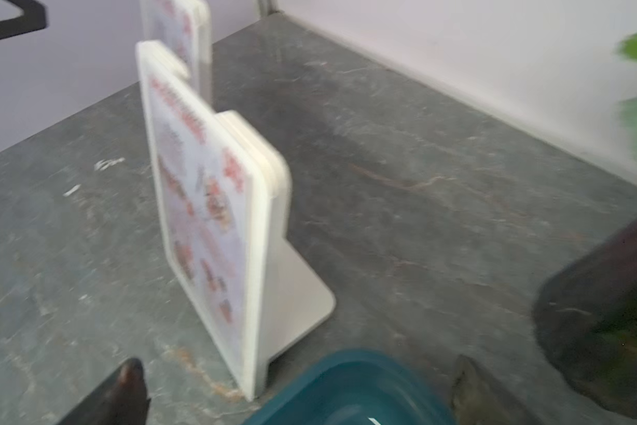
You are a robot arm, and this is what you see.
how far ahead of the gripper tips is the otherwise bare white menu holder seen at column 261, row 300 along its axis about 92 millimetres
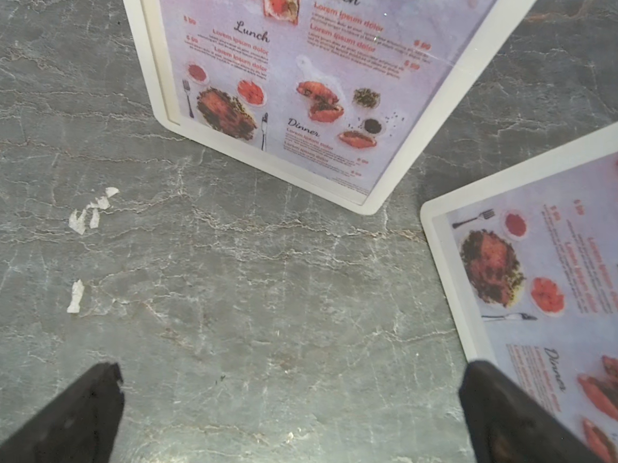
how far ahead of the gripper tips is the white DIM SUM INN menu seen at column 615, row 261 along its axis about 54 millimetres
